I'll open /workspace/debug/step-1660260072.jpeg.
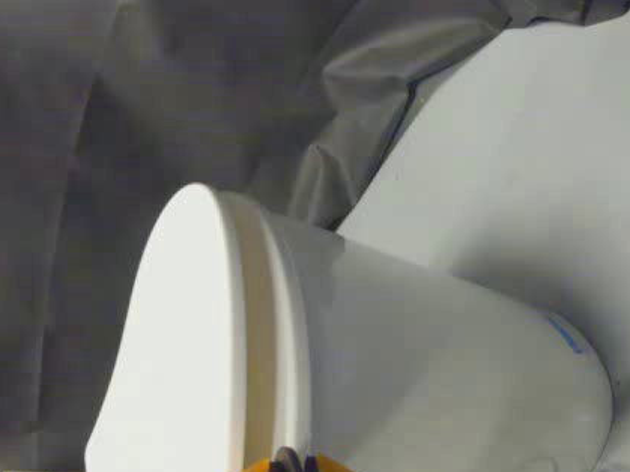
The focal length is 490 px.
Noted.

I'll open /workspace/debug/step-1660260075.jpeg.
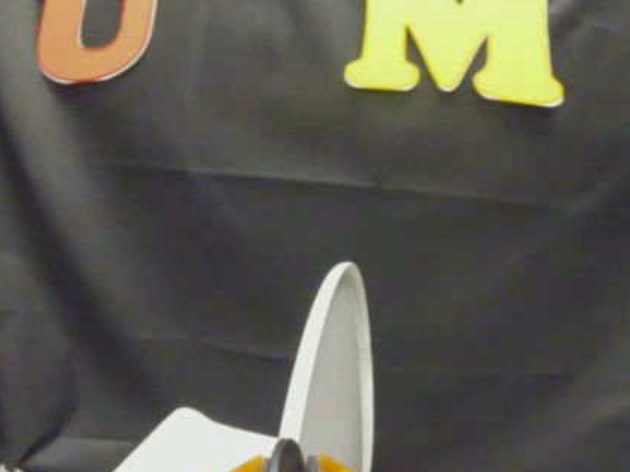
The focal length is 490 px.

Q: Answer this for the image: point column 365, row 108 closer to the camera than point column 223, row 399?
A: yep
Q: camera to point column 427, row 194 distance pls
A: 34.3 inches
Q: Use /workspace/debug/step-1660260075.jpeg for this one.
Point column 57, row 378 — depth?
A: 43.4 inches
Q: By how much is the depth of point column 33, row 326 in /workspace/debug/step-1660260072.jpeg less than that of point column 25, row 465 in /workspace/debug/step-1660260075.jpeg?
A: 9.2 inches
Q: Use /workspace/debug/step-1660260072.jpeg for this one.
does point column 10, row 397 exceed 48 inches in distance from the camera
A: nope
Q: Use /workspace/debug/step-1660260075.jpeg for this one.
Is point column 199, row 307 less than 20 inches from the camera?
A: nope
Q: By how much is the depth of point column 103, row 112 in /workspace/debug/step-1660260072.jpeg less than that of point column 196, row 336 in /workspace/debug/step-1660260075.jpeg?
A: 7.8 inches
